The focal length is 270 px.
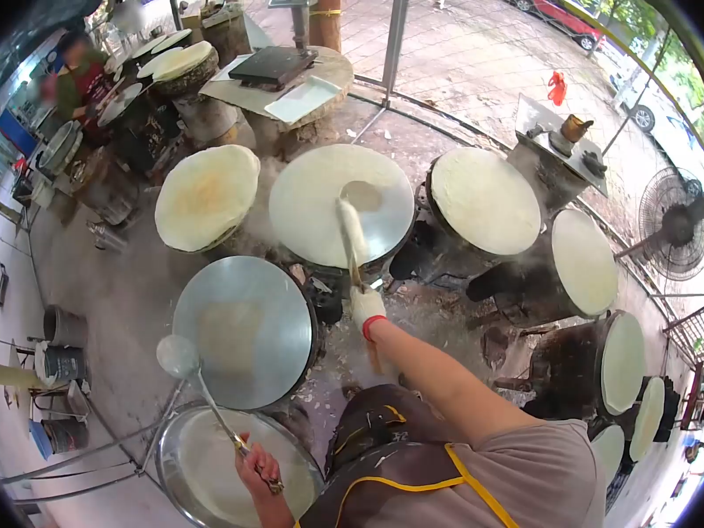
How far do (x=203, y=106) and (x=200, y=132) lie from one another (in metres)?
0.316

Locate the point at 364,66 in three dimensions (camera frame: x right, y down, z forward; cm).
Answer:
(14.5, -221.3, 242.9)

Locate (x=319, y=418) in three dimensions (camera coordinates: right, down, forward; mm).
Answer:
(-175, 818, 1256)

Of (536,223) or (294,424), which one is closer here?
(536,223)

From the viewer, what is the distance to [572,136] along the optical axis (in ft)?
2.366

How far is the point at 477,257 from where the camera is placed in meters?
0.727

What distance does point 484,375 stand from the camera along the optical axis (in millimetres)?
1356

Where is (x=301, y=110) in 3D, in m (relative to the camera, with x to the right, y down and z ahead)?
(-0.202, -0.621, 0.951)

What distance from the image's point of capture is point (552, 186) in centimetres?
83.7

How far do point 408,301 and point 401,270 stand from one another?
374mm

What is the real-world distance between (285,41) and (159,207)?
122.78 inches

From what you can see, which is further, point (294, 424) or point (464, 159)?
point (294, 424)

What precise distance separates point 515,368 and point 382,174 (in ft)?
4.764

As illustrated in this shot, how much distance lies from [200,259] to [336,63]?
1398 mm

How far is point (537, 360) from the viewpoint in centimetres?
102.5

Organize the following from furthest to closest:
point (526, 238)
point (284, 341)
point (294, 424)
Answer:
1. point (294, 424)
2. point (526, 238)
3. point (284, 341)

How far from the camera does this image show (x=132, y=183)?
1518 mm

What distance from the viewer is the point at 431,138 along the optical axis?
191.2 centimetres

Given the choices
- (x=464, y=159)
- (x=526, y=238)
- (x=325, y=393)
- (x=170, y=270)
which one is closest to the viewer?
(x=526, y=238)

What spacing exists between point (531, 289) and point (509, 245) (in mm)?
270

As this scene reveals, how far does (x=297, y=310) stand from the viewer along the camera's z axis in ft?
2.049

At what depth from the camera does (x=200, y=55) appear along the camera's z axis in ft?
3.438

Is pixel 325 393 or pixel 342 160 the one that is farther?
pixel 325 393
